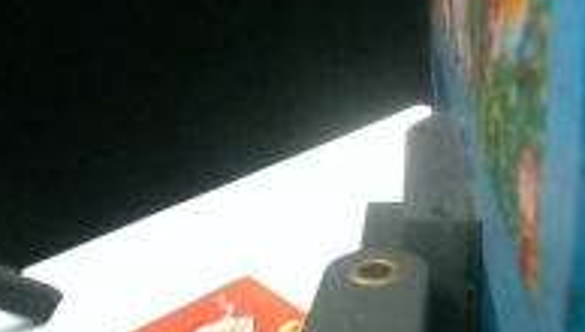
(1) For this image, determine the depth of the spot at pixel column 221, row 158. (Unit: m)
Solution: 1.42 m
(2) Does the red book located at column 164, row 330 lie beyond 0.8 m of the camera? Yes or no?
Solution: No
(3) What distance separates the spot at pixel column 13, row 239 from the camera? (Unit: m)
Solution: 1.25 m
